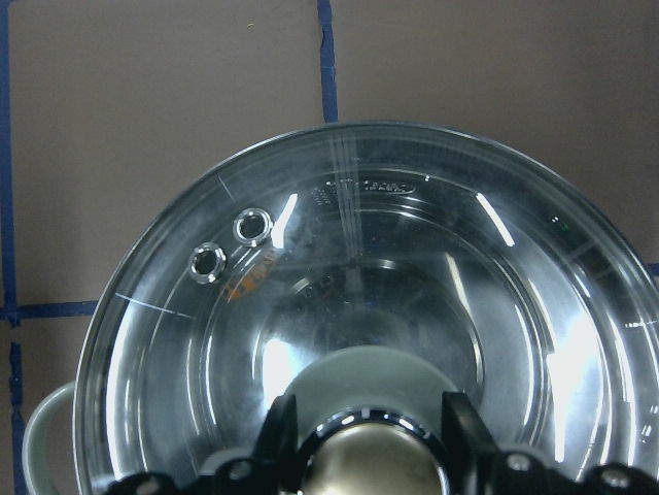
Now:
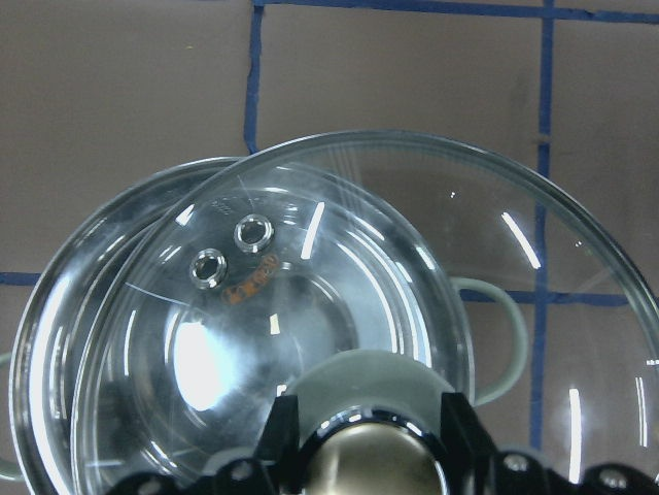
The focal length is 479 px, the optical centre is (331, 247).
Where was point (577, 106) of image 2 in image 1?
out of view
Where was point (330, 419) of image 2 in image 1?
moved
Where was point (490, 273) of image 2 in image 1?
out of view
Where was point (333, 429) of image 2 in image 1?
moved
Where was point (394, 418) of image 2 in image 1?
moved
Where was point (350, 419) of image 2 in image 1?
moved
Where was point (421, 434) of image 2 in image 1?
moved
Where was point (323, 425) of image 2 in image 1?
moved
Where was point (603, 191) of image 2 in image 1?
out of view
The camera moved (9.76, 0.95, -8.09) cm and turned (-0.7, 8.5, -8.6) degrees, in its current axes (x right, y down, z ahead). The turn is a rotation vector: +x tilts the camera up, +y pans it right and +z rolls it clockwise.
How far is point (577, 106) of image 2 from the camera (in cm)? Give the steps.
Same point in image 1: out of view, so can't triangulate
Depth ≈ 43.3 cm
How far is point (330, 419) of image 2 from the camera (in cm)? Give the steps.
Same point in image 1: it moved, so can't triangulate
Depth ≈ 13.6 cm
